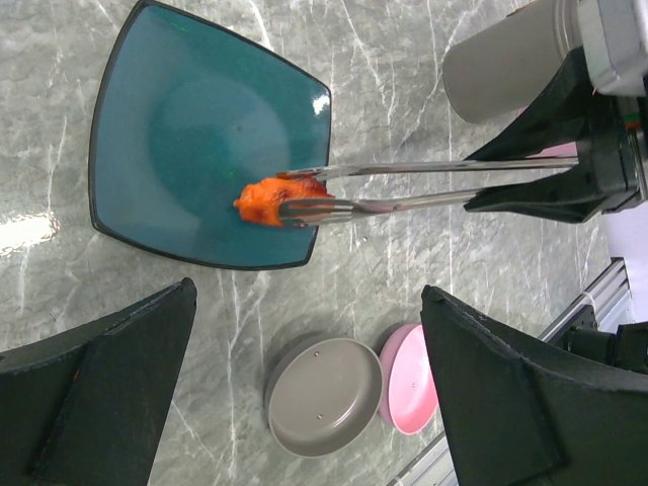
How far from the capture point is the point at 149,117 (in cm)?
28.1

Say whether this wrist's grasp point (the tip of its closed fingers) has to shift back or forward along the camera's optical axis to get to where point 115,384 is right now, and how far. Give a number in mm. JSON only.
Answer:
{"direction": "back", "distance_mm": 55}

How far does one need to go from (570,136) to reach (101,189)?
0.312 metres

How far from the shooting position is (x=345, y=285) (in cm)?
39.6

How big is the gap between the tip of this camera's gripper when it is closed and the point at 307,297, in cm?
22.4

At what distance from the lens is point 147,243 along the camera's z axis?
0.275m

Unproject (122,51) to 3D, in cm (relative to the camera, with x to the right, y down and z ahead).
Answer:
(-13.7, -13.3, 26.7)

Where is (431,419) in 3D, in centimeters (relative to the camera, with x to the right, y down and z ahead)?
(12.8, 20.4, 46.2)

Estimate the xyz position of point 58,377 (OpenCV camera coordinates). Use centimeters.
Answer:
(-5.0, 2.5, 7.4)

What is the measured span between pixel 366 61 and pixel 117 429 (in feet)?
1.377

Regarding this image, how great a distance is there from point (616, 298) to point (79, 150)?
3.013 ft

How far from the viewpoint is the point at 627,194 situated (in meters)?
0.191

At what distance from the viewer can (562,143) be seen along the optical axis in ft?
0.897

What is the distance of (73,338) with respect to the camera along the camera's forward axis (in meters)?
0.090

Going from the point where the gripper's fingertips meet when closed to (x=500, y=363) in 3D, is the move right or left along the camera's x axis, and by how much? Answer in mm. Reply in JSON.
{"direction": "right", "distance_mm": 43}

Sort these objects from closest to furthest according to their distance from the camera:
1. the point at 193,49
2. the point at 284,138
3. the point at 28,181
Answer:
the point at 28,181 → the point at 193,49 → the point at 284,138

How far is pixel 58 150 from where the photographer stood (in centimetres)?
26.3

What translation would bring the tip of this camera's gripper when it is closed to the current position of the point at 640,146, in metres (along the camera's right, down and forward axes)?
(0.155, -0.064, 0.034)

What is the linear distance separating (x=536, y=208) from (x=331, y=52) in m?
0.253

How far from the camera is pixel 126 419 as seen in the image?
0.099 metres

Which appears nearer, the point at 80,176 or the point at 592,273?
the point at 80,176

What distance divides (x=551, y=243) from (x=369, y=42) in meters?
0.442

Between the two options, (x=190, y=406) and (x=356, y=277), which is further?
(x=356, y=277)

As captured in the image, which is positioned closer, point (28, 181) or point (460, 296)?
point (28, 181)

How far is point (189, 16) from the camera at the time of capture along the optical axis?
29.3cm

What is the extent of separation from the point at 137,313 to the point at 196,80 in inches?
9.68

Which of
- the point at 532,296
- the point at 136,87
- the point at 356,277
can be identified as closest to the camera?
the point at 136,87
